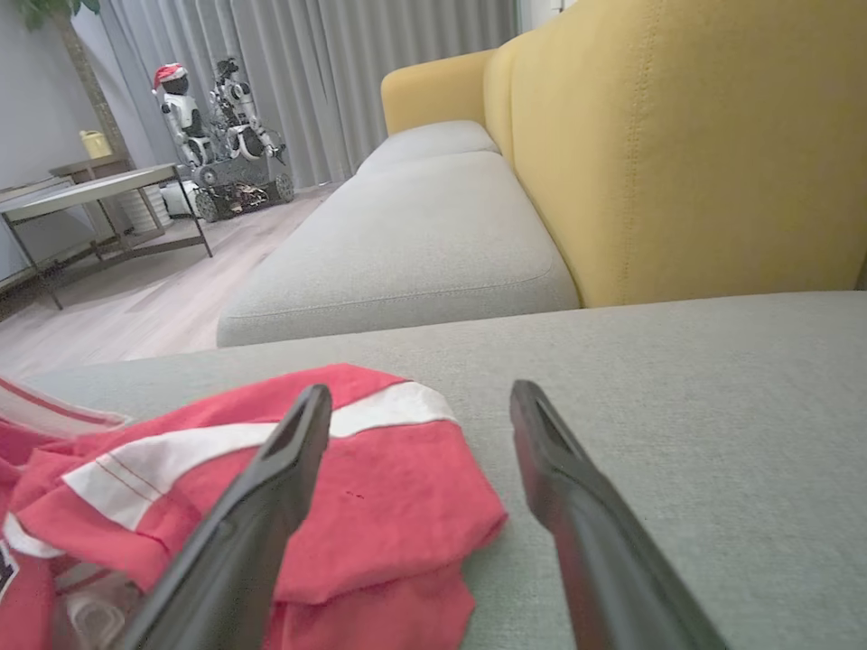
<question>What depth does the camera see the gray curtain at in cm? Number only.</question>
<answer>334.9</answer>
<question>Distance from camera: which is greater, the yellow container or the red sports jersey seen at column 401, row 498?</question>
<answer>yellow container</answer>
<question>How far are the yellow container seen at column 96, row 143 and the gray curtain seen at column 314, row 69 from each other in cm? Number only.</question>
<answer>163.5</answer>
